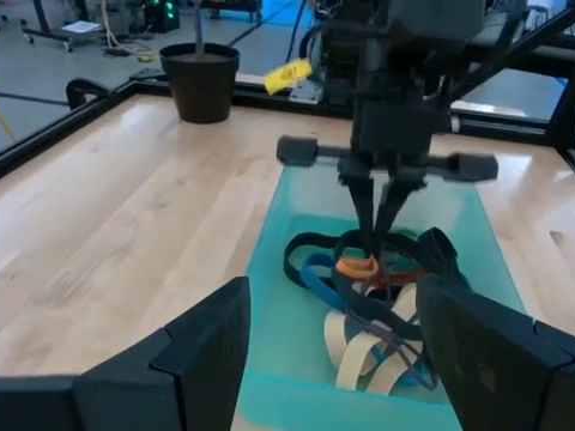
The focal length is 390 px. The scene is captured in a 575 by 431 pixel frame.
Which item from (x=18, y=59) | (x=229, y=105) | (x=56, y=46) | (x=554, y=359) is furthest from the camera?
(x=56, y=46)

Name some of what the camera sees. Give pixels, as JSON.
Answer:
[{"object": "rubber bands", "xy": [370, 301]}]

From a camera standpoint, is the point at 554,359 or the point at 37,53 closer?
the point at 554,359

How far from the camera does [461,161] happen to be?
0.301m

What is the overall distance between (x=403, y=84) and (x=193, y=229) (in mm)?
241

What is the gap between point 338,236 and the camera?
39.8cm

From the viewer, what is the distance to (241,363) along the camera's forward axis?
0.092m

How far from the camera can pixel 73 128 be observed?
56.8 cm

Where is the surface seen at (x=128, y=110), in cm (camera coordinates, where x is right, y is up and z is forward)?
(-25.9, 17.1, 63.7)

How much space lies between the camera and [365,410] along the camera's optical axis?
0.199 metres

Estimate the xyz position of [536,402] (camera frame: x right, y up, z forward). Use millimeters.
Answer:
(39, -30, 60)

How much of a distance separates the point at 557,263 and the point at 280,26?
5.371 metres

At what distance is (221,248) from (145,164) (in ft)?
0.645

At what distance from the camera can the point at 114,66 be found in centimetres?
367.7

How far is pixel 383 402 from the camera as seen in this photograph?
0.190 metres

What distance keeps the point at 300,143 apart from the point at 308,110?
36.2 cm

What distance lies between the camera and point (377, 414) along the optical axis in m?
0.200

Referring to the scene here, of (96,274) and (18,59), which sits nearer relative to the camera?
(96,274)
